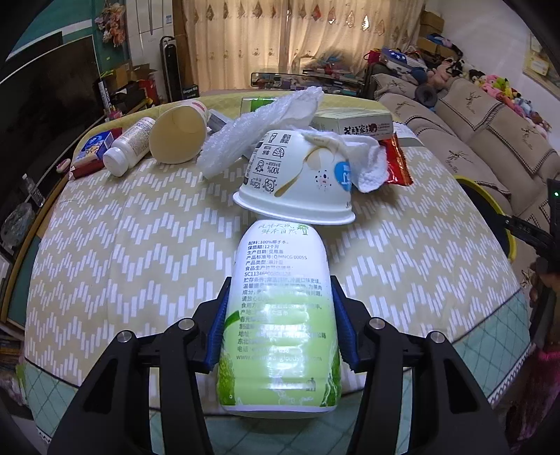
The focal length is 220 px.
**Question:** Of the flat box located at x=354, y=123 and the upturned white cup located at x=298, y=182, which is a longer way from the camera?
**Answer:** The flat box.

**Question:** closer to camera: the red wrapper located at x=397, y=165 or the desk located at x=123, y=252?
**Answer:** The desk.

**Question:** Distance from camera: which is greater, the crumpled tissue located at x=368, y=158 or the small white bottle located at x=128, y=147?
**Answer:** The small white bottle.

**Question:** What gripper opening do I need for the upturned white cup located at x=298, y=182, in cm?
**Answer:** 7.1 centimetres.

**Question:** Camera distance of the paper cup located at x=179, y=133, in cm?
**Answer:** 20.3 centimetres.

